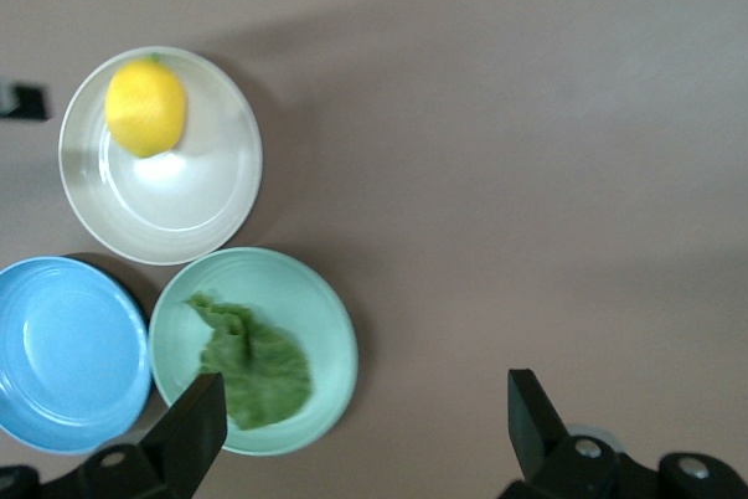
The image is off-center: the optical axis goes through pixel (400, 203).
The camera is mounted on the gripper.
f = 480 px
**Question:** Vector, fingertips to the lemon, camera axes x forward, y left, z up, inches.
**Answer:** (8.9, 7.8, 5.6)

